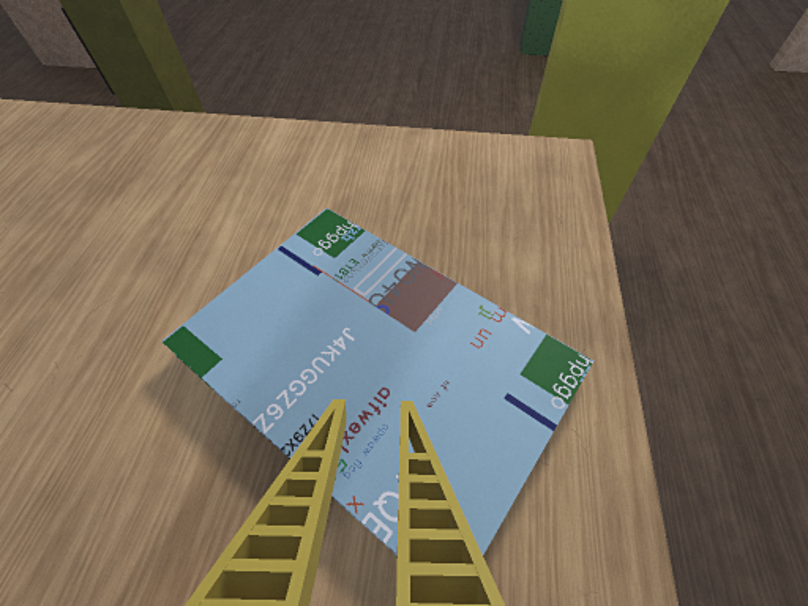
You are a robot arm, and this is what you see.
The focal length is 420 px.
Measured from the fingertips, the book at (377, 357) is 7cm away.
Depth aside, aligning with point (128, 272) needs a move of 18cm to the left and 1cm up.
From the fingertips, the distance to point (234, 349) comes to 11cm.
Viewed through the wrist-mounted camera, point (196, 145) is displaced vertically from the gripper's boresight by 9cm up.
Point (196, 145) lies to the gripper's left.
To be level with point (196, 145), the gripper must still advance 26cm.
